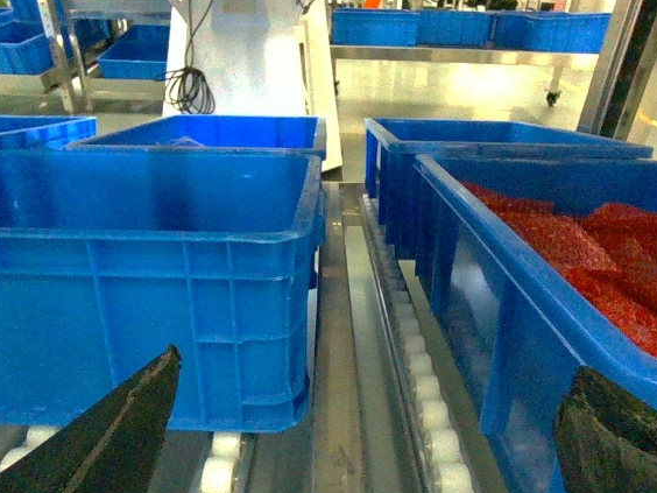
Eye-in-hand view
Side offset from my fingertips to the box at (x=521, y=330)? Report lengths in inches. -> right: 5
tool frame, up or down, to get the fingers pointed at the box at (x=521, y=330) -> down
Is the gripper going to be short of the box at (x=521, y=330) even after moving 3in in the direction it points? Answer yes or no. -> yes
